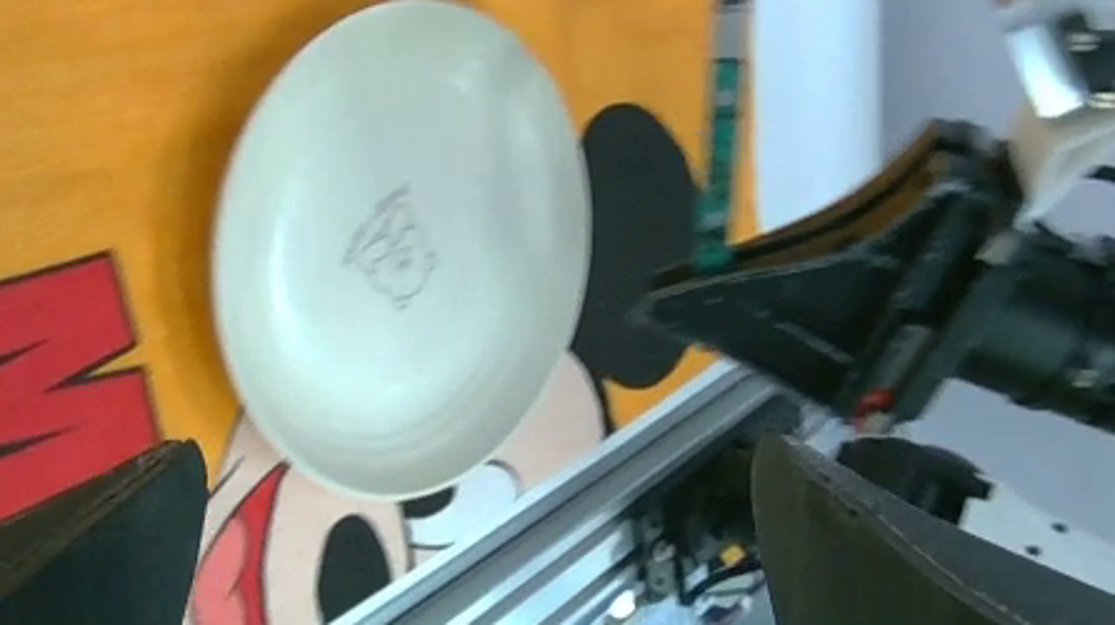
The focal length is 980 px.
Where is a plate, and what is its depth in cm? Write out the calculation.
Position in the image: (401, 216)
Endpoints: (401, 1), (401, 498)
Apparent span = 498 - 1 = 497 px
Actual span ≈ 19.7 cm
Distance from the camera = focal length × actual span / apparent span = 980 × 19.7 / 497 = 38.8 cm
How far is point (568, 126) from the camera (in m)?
0.438
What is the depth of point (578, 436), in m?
0.523
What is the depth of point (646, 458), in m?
0.582
